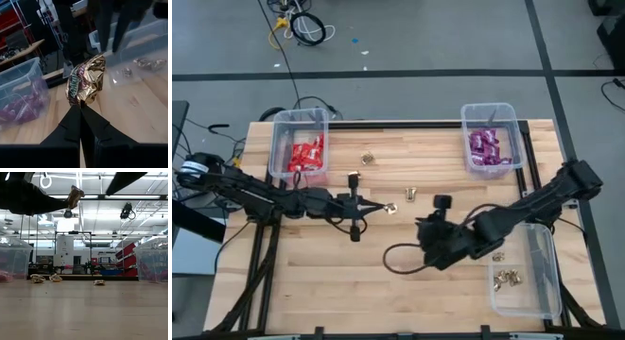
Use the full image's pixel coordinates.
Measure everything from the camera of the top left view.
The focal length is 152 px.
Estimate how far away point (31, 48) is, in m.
2.62
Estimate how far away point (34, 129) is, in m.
0.44
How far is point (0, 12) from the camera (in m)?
3.33
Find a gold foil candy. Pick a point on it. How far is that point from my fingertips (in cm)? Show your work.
Where the fingertips would meet: at (77, 111), depth ≈ 11.0 cm
Gold foil candy: at (86, 81), depth ≈ 11.4 cm
Forward = object depth - fingertip depth = 11.4 - 11.0 = 0.4 cm
Right of the fingertips ≈ 0.8 cm
Down from the fingertips ≈ -2.2 cm
Distance = sqrt(forward^2 + right^2 + down^2) = sqrt(0.4^2 + 0.8^2 + (-2.2)^2) = 2.4 cm
